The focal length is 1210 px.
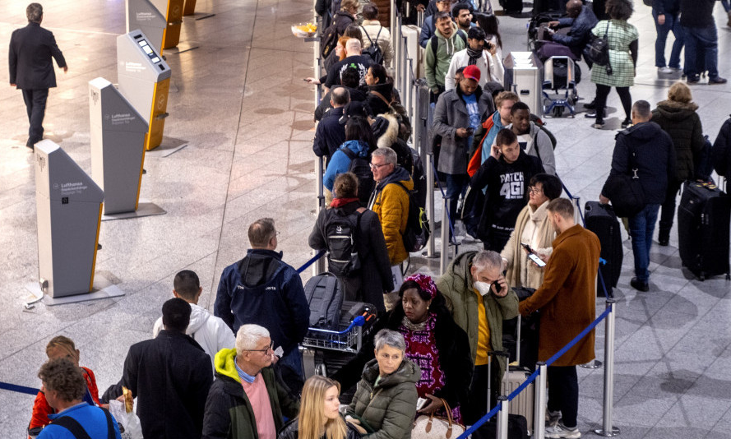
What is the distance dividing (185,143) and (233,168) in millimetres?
1290

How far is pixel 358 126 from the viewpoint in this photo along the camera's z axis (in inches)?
384

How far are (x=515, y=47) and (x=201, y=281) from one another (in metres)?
9.72

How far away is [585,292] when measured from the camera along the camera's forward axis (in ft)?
26.0

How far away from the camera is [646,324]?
32.6 feet

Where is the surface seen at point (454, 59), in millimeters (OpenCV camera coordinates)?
(914, -1646, 12406)

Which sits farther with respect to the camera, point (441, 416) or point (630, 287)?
point (630, 287)

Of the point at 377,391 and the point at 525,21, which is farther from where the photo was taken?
the point at 525,21

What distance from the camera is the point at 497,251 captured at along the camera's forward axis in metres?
9.83

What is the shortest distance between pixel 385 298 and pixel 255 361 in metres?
2.07

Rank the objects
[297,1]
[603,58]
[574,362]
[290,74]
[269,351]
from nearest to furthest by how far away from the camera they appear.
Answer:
[269,351] < [574,362] < [603,58] < [290,74] < [297,1]

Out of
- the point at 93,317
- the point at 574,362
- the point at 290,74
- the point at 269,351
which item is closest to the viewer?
the point at 269,351

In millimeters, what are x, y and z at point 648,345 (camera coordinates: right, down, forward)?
(2248, 1004, 9547)

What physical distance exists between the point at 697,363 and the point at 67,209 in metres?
5.28

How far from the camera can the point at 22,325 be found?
9.96m

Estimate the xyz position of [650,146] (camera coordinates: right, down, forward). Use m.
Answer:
(2.45, -0.62, 10.28)

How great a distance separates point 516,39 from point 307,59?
3.45 m

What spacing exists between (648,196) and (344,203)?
3203 millimetres

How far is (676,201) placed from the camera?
40.4 feet

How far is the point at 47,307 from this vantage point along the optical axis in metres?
10.3

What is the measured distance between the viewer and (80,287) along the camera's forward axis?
10508 millimetres

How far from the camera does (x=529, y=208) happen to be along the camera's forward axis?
8607 millimetres

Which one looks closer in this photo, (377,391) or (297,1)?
(377,391)
